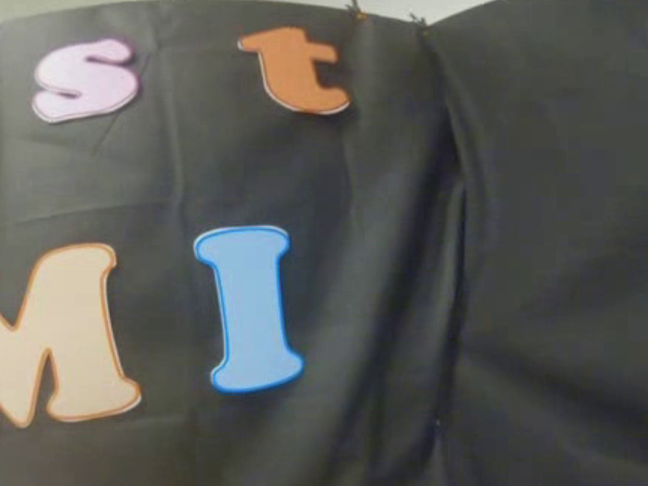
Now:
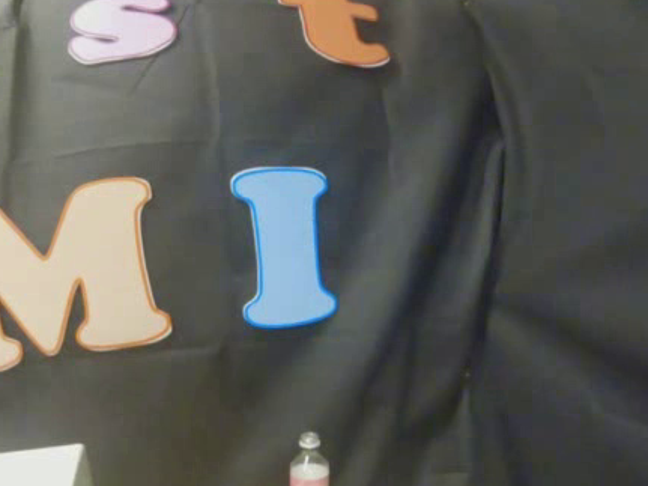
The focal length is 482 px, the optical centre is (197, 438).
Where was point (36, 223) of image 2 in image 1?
[4, 292]
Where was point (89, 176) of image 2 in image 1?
[54, 243]
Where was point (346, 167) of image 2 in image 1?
[308, 222]
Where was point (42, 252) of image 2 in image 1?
[11, 322]
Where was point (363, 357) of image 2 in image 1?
[332, 415]
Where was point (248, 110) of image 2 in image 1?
[210, 167]
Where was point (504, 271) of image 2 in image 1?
[469, 317]
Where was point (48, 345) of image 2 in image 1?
[20, 417]
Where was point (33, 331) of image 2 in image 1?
[5, 403]
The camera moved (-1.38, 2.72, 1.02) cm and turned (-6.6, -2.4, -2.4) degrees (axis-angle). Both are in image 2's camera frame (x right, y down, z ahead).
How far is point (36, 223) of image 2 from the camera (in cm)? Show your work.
Match in image 1: (4, 292)
Lens distortion: too large to triangulate
Depth by eye ≈ 64.7 cm
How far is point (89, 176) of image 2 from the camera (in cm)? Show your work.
Match in image 1: (54, 243)
Lens distortion: too large to triangulate
Depth by eye ≈ 62.7 cm
